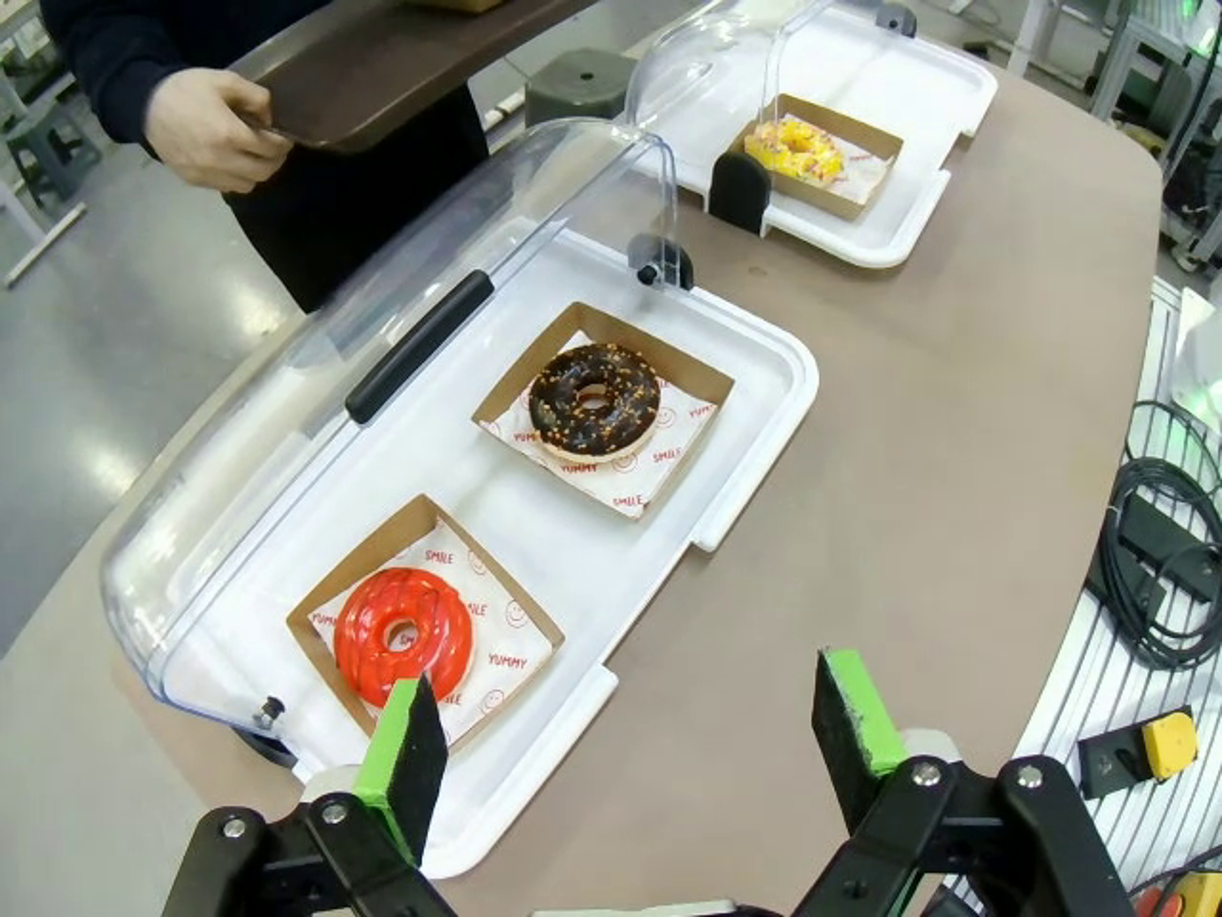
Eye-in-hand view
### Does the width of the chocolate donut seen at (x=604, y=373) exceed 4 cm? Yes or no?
yes

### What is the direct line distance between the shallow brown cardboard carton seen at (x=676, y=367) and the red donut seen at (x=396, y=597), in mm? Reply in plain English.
The shallow brown cardboard carton seen at (x=676, y=367) and the red donut seen at (x=396, y=597) sit about 258 mm from each other.

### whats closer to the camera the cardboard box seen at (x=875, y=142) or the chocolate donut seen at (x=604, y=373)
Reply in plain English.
Of the chocolate donut seen at (x=604, y=373) and the cardboard box seen at (x=875, y=142), the one nearer the lens is the chocolate donut.

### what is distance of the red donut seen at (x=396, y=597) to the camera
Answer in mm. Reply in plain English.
The red donut seen at (x=396, y=597) is at a depth of 422 mm.

